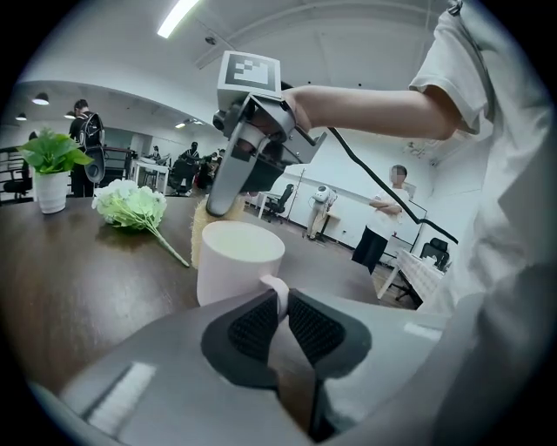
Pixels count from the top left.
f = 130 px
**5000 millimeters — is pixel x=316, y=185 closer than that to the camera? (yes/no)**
Yes

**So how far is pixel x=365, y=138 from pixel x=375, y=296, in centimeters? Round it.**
Approx. 416 centimeters

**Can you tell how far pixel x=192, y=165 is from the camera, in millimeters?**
Approx. 2151 millimeters

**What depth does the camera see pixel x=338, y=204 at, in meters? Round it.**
Approx. 3.42 meters

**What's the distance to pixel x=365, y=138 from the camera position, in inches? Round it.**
Approx. 111 inches

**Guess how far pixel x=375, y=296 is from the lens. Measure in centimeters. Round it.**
Approx. 24 centimeters

